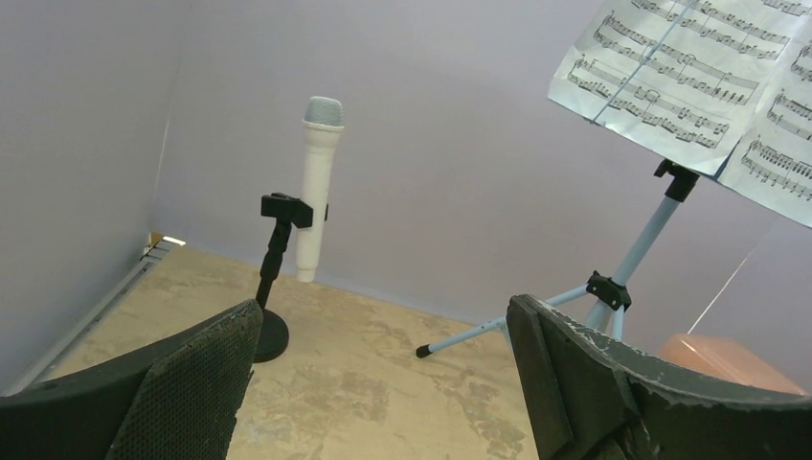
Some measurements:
Is the fingertip distance to the white microphone near (323, 120) shorter than 800 millimetres? (Y/N)
Y
